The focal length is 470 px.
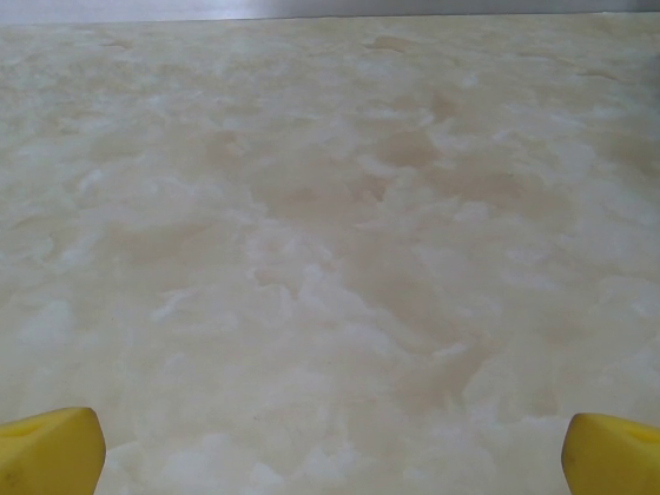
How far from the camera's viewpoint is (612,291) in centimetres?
20.3

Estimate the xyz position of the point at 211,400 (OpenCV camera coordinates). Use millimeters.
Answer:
(-43, 56, 166)

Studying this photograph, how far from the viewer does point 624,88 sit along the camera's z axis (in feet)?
1.07

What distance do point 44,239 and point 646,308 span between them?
0.28 meters

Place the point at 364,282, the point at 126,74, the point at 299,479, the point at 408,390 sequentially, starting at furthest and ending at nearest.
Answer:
the point at 126,74, the point at 364,282, the point at 408,390, the point at 299,479

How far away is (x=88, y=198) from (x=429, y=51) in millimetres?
270

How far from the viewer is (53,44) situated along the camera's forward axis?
372mm

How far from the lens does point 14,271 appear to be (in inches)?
8.19

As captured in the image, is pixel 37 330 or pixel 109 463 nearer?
pixel 109 463

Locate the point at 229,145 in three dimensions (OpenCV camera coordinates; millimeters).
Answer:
(-60, -60, 277)

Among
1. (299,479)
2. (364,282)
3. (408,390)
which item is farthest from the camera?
(364,282)

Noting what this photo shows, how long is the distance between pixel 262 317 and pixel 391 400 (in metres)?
0.06

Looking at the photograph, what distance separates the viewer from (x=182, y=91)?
0.32m

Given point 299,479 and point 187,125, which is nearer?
point 299,479

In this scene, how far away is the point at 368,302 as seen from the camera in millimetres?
198

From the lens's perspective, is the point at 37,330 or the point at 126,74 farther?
the point at 126,74

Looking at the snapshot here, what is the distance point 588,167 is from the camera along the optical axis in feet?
0.87

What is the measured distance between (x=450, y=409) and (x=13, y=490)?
0.442 feet

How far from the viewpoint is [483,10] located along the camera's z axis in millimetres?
416

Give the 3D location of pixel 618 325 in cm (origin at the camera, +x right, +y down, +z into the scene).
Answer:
(12.0, 3.3, 19.0)

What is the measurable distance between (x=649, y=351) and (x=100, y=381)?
0.703ft

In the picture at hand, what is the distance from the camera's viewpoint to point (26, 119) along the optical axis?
0.30 m

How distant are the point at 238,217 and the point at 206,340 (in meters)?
0.07
